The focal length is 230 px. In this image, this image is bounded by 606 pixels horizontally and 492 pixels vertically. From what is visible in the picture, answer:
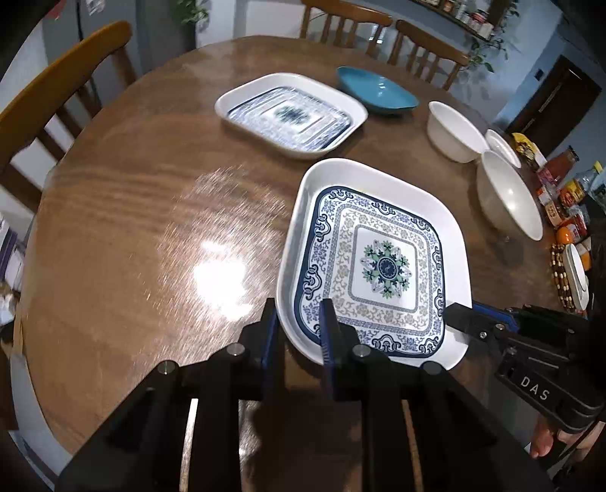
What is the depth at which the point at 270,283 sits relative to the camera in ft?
0.523

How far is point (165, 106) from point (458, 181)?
0.412 metres

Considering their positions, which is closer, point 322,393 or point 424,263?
point 322,393

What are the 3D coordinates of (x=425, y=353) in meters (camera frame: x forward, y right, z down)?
(0.137, 0.086, 0.075)

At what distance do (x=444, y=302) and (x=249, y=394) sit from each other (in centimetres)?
16.0

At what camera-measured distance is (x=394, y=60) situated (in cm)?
81.4

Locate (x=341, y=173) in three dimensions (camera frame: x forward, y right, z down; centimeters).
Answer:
(17.1, 2.9, -5.7)

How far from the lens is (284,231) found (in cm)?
17.9

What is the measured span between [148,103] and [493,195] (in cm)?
45.9

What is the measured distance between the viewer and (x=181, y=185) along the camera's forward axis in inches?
7.06

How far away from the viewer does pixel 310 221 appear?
157 millimetres

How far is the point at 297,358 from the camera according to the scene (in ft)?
0.460

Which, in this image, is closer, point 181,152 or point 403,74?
point 181,152

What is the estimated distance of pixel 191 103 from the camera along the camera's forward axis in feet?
0.761

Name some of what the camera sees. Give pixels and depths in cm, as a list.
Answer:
- blue dish [379,95]: 31.8 cm
- wooden table [152,227]: 15.8 cm

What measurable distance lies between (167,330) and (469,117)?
70.7 centimetres

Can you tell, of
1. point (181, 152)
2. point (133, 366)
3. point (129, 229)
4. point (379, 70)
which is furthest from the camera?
point (379, 70)

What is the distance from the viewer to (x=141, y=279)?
0.140m
